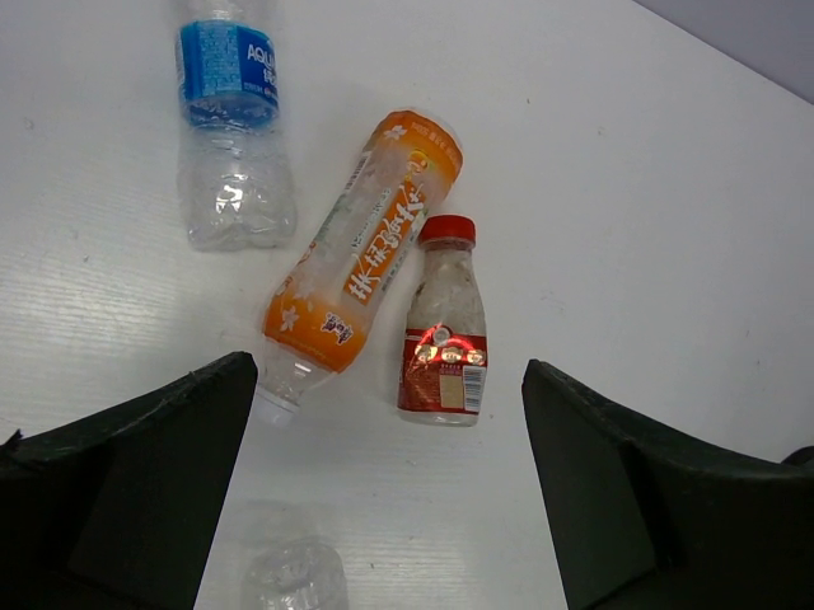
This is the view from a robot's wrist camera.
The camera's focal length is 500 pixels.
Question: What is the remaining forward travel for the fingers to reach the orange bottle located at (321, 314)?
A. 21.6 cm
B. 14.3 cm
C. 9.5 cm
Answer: C

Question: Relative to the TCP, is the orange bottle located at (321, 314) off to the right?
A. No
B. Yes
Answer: A

